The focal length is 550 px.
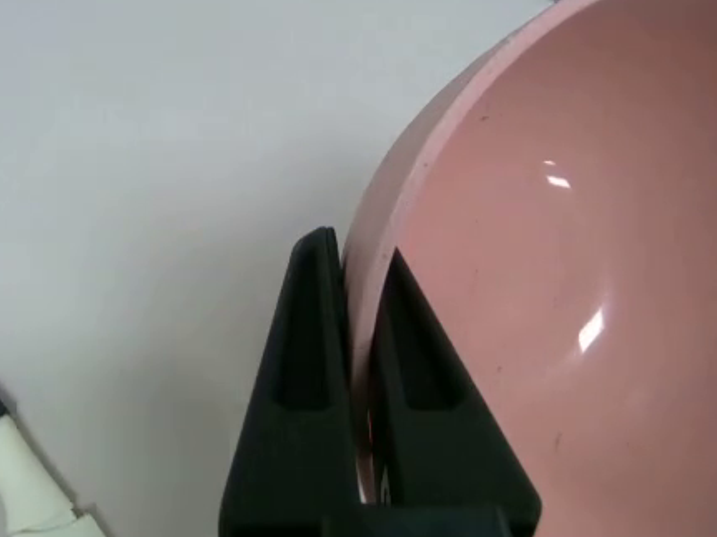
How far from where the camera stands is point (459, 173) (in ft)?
0.498

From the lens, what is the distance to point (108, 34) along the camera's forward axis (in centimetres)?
34.4

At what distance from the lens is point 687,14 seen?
124 millimetres

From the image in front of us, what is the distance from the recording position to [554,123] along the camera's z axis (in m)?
0.156

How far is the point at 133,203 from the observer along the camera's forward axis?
29.9cm

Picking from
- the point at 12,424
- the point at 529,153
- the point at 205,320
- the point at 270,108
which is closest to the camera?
the point at 529,153

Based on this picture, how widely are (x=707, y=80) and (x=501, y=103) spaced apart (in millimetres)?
48

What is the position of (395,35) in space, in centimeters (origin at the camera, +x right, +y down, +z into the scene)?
(2.8, -19.1, 45.9)

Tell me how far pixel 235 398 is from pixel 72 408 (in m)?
0.078

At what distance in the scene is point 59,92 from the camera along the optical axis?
0.310 metres

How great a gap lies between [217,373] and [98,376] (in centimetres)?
5.8

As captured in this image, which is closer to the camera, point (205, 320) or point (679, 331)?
point (679, 331)

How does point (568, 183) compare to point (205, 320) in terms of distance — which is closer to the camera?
point (568, 183)

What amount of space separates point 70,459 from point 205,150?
0.632 feet

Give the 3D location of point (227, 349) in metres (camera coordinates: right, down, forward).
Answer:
(-0.070, 0.043, 0.284)

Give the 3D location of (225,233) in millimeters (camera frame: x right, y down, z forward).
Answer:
(-79, -20, 315)

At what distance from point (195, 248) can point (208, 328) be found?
0.158 ft

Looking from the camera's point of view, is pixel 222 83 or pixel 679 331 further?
pixel 222 83

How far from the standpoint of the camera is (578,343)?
0.588 feet

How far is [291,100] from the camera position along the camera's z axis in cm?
38.3

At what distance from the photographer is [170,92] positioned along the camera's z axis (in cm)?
34.3

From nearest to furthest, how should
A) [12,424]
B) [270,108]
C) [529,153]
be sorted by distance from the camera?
[529,153], [12,424], [270,108]

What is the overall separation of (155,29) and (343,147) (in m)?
0.149
